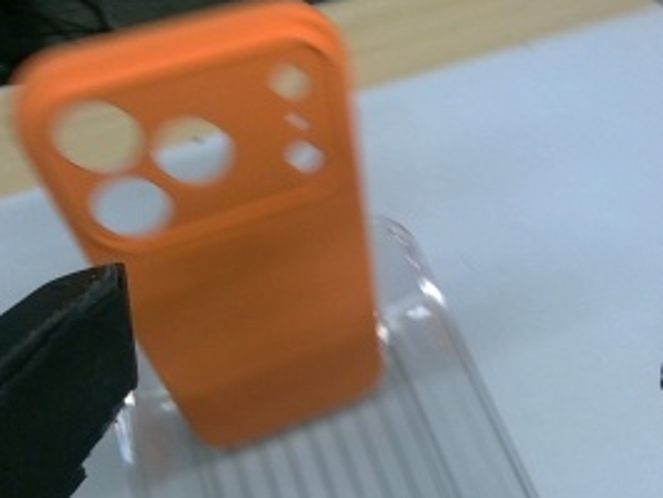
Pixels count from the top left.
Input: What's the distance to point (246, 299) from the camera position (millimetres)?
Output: Roughly 163 millimetres from the viewpoint.
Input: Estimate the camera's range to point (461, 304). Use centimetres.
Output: The depth is 24.6 centimetres.
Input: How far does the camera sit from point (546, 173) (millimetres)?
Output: Its depth is about 278 millimetres.
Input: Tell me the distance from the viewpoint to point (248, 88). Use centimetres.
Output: Roughly 12.0 centimetres.
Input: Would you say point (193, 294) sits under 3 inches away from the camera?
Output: nope
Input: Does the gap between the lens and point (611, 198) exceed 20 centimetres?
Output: yep
